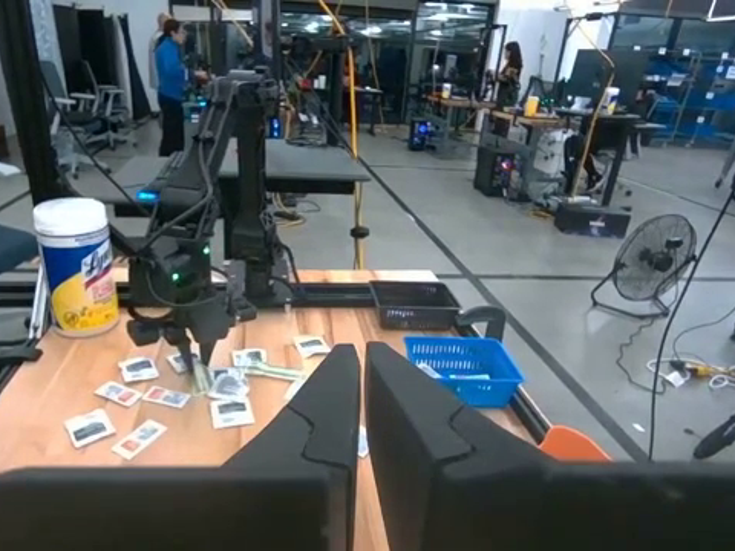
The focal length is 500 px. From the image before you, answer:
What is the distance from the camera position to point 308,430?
65 millimetres

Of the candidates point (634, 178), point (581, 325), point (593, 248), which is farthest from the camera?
point (634, 178)

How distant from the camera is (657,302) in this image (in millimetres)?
3169

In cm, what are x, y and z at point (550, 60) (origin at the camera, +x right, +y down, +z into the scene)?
(199.1, -236.2, 565.4)

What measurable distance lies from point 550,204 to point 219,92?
457.8cm

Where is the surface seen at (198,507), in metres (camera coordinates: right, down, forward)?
(-0.012, 0.016, 0.034)

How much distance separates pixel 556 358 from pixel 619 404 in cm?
36.6

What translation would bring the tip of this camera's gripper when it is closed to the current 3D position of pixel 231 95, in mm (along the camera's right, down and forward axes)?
(-191, -273, 574)

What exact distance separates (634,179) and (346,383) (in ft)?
21.443

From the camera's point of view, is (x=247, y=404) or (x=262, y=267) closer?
(x=247, y=404)

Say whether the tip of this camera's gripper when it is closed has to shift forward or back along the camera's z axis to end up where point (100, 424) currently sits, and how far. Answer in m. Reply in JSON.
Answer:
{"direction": "forward", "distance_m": 0.490}

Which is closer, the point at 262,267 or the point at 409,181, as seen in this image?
the point at 262,267

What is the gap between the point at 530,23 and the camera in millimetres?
5601

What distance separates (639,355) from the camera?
8.693 ft

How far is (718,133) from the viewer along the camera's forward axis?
238.01 inches

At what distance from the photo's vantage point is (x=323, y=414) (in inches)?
2.76

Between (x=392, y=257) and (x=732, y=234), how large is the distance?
127.42 inches

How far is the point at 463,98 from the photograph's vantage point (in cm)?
589.4

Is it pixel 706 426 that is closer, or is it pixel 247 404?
pixel 247 404

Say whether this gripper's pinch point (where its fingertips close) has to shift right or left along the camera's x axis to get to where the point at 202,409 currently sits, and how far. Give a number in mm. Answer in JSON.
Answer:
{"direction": "left", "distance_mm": 223}

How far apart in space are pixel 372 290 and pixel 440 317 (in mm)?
148

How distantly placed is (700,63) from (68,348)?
698.0 cm

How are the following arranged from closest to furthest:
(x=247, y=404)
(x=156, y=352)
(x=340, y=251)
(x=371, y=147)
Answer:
(x=247, y=404), (x=156, y=352), (x=340, y=251), (x=371, y=147)

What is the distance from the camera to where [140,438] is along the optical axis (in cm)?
58.8

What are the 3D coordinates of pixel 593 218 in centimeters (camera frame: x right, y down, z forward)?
(190.7, -48.8, 442.5)

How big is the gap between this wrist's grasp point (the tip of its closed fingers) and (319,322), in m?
0.801

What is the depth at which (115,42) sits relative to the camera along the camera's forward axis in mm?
5425
